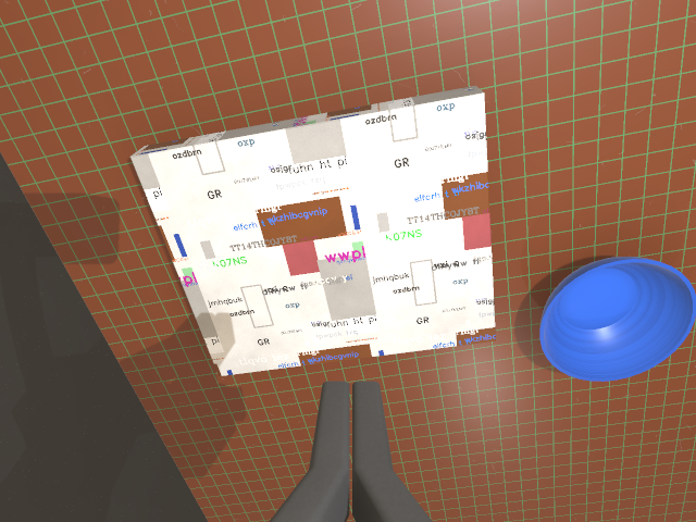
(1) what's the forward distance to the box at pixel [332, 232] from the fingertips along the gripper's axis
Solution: About 21.4 cm, forward only.
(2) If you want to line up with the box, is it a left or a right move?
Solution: Left, no doubt.
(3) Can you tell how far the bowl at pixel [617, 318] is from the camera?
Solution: Roughly 42.4 cm.
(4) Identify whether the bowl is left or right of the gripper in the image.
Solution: I'd say right.
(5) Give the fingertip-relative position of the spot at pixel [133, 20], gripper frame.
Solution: 14.3 cm to the left, 8.6 cm up and 24.9 cm forward in the hand's frame.
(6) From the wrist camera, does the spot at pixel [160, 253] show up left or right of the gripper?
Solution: That's left.
